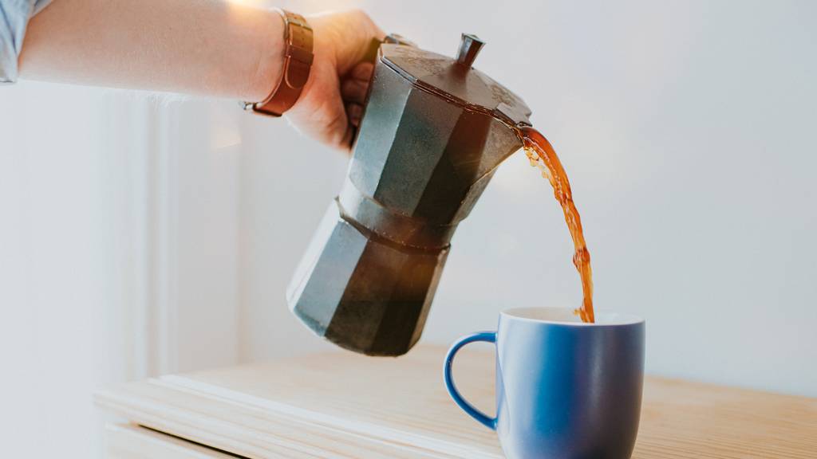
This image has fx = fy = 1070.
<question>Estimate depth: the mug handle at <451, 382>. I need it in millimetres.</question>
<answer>~610 millimetres</answer>
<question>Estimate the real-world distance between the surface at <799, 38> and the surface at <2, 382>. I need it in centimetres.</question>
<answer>~64.7 centimetres</answer>
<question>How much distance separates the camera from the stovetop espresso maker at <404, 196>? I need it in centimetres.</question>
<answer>~63.0 centimetres</answer>
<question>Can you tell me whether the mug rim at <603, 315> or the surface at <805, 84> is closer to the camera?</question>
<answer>the mug rim at <603, 315></answer>
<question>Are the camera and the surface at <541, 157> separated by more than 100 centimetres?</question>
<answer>no</answer>
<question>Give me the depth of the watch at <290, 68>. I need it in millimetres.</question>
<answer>~706 millimetres</answer>
